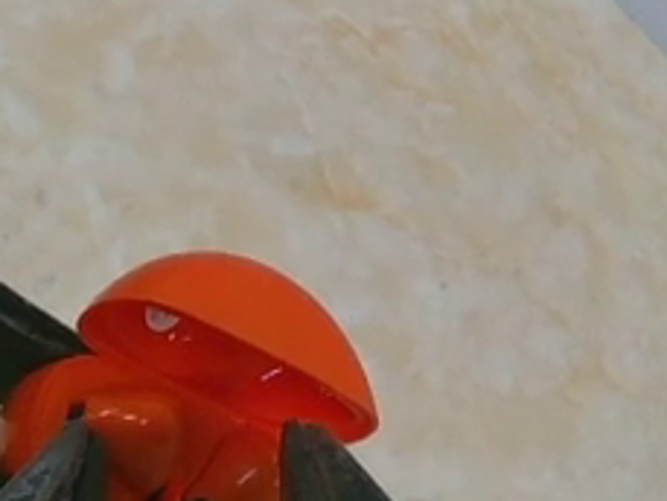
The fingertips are 289 mm off the table.
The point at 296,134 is 0 mm above the table.
